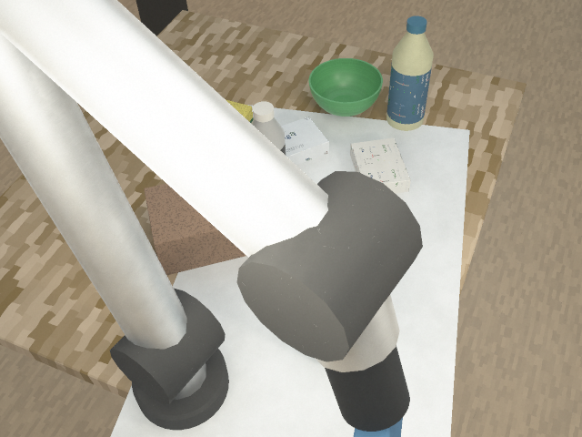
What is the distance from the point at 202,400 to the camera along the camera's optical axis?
754mm

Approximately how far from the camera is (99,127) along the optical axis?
44.89 inches

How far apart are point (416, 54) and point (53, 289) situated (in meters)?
0.642

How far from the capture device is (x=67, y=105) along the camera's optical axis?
51.7cm

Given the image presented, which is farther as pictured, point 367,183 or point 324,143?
point 324,143

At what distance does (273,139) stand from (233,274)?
0.201 metres

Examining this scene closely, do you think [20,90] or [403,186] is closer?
[20,90]

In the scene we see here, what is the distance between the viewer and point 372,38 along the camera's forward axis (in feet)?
9.012

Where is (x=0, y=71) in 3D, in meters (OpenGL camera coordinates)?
(-0.212, 0.107, -0.470)

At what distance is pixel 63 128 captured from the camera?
51.6 cm

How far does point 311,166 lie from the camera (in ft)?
3.454

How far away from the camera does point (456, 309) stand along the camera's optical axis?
86.3 centimetres

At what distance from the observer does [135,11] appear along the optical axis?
2.961 m

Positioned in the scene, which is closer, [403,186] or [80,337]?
[80,337]

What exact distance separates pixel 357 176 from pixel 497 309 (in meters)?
1.542

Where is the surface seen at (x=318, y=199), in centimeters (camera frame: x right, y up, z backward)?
(1.8, 1.2, -41.0)

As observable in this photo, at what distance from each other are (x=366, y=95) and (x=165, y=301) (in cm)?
63.5
